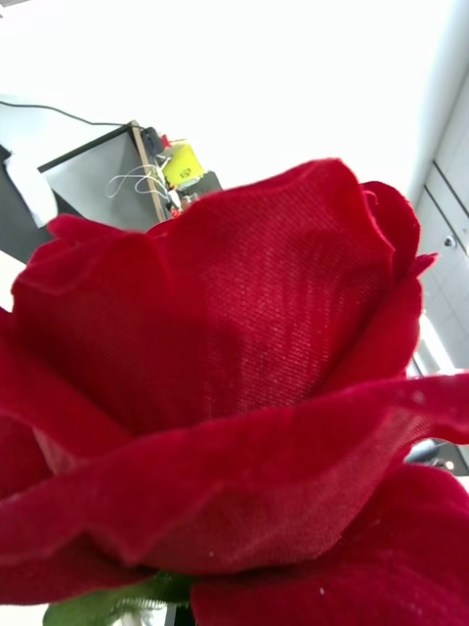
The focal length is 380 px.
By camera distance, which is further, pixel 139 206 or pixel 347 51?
pixel 139 206

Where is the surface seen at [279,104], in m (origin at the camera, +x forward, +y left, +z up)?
(2.303, -0.288, 1.267)

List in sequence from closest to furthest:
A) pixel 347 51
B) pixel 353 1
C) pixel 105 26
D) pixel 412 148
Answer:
pixel 105 26
pixel 353 1
pixel 347 51
pixel 412 148

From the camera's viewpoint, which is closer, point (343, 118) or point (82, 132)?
point (82, 132)

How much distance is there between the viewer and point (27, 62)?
165.3 cm

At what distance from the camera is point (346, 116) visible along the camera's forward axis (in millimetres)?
2570

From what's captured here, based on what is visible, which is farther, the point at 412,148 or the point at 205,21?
the point at 412,148

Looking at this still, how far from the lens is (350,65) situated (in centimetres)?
221.6

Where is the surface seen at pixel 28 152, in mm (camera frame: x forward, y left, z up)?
(2050, 1099, 872)

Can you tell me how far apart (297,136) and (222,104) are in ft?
2.12

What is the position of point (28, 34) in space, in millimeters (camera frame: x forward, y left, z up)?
(1569, 842, 1154)

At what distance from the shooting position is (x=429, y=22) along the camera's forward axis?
2154 mm

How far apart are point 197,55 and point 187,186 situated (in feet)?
2.57

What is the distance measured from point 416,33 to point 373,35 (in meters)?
0.30

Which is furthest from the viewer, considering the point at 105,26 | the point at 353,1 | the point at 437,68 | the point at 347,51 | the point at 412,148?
the point at 412,148

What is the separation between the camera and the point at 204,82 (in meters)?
2.02

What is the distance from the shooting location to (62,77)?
1.76 metres

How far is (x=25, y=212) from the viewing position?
79.63 inches

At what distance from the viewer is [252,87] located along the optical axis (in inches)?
84.29

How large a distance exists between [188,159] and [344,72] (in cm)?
106.0

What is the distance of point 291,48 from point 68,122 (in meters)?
1.23

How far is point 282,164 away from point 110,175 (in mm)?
1218

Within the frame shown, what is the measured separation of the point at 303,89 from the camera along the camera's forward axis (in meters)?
2.27
